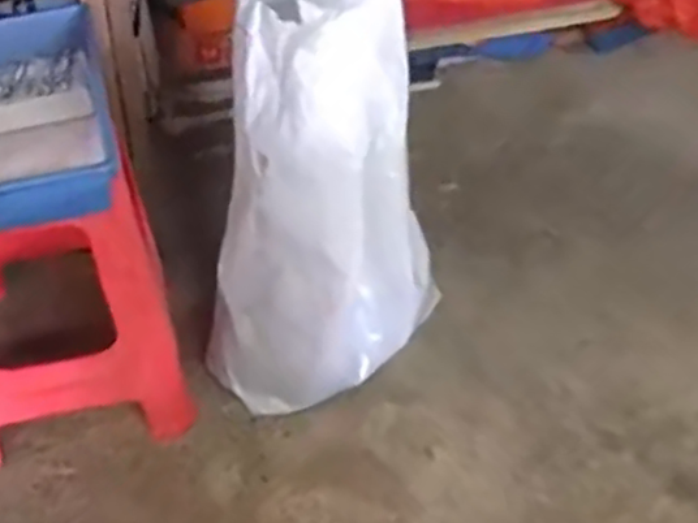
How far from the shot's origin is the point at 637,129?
1.987m

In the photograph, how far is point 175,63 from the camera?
70.66 inches

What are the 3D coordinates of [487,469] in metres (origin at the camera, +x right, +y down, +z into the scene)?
(0.185, 0.295, 1.312)

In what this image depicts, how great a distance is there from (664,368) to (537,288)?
251 mm

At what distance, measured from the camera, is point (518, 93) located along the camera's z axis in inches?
84.33

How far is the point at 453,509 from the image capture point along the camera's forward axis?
49.19 inches

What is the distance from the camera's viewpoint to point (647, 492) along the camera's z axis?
1.312 meters

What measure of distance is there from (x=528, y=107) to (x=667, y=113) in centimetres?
28.6

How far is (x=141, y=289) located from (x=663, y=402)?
2.592 ft

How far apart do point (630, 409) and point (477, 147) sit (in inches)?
30.00

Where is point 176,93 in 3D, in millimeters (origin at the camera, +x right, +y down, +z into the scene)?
(-392, -383, 1820)

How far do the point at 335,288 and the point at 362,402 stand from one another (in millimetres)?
213

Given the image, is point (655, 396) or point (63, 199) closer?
point (63, 199)

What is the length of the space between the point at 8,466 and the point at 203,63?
0.974m

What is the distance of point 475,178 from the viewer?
1844 millimetres

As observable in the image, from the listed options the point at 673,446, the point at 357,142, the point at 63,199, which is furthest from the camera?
the point at 673,446

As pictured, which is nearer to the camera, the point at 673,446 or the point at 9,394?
the point at 9,394

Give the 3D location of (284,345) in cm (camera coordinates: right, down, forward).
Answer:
(-10.6, 12.7, 130.1)

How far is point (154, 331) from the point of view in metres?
1.194

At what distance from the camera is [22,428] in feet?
4.142

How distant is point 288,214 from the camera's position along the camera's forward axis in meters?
1.213

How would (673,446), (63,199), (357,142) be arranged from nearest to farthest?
(63,199) → (357,142) → (673,446)
